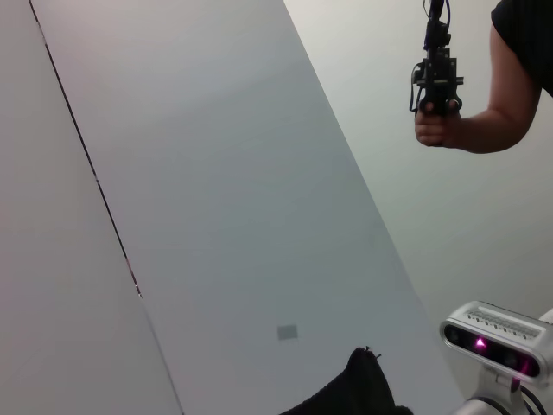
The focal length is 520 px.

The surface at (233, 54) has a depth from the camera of 872 mm.
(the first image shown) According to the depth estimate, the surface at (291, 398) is 793 mm from the camera.
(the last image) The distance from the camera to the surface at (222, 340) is 821 mm.
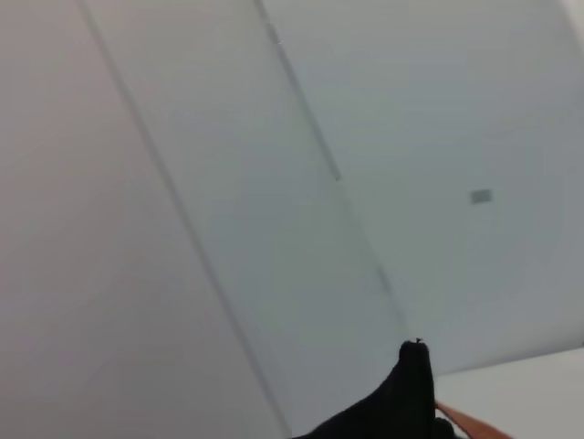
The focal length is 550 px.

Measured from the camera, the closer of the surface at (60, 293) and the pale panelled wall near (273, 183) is the surface at (60, 293).
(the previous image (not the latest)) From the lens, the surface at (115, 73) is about 908 mm away.
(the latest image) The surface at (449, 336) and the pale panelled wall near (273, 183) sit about 404 mm from each other.
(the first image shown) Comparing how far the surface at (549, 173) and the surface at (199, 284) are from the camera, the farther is the surface at (549, 173).
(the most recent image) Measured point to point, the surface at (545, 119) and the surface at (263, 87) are 413 mm apart.
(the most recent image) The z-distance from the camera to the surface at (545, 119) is 806 mm.
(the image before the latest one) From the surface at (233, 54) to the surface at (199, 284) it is 381 mm.
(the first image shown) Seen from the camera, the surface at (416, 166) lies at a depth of 1829 mm.
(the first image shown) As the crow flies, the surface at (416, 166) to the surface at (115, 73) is 1203 mm.
